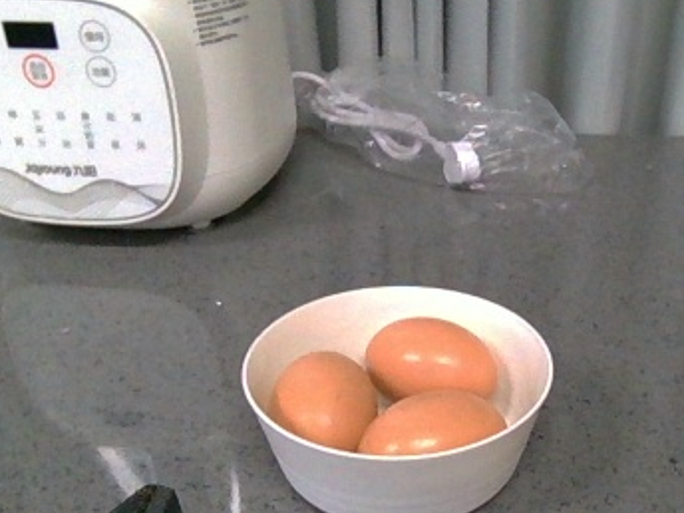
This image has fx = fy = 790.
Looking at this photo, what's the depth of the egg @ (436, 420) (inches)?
10.9 in or so.

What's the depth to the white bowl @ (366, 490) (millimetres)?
Somewhere near 271 mm.

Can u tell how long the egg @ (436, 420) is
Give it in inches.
around 1.9 in

